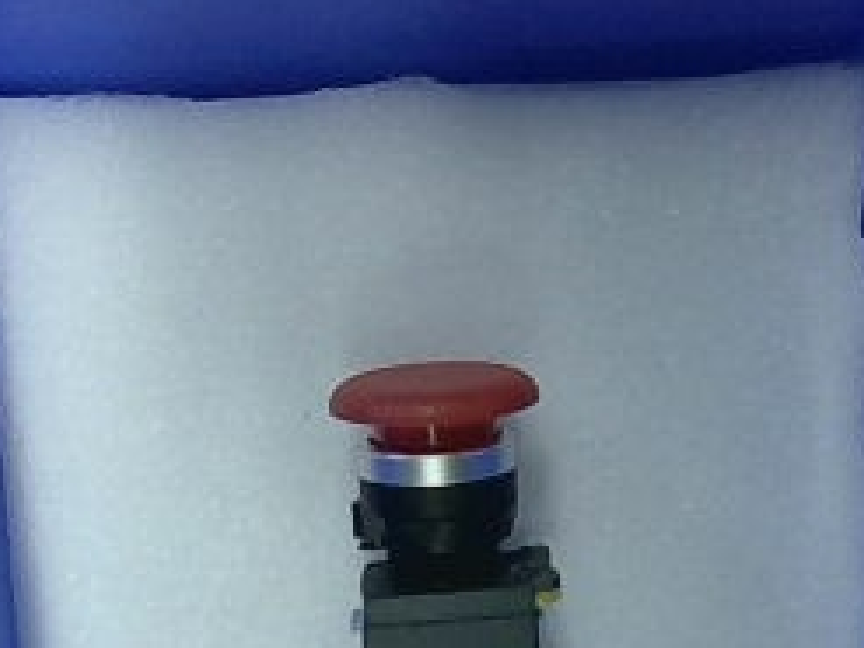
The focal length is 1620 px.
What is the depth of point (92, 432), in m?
0.32
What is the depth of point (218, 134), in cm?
30.8
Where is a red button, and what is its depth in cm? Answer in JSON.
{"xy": [435, 404], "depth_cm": 28.3}
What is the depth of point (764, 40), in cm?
29.8
